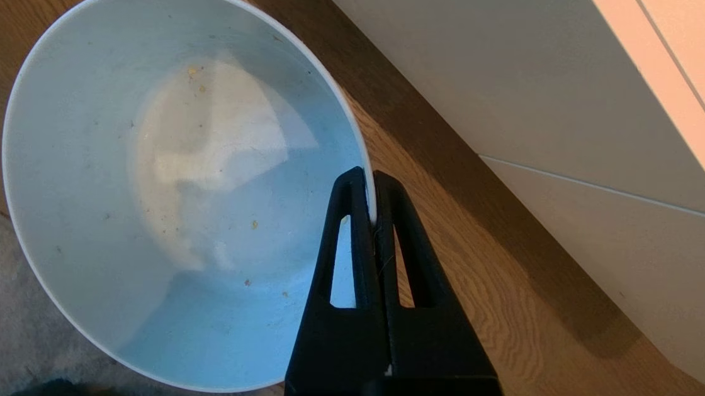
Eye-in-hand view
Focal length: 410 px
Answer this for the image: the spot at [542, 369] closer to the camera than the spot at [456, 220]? No
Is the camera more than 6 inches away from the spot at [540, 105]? Yes
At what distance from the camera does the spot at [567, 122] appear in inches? Roughly 12.3 inches
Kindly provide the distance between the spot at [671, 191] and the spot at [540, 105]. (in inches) Roughly 4.2 inches
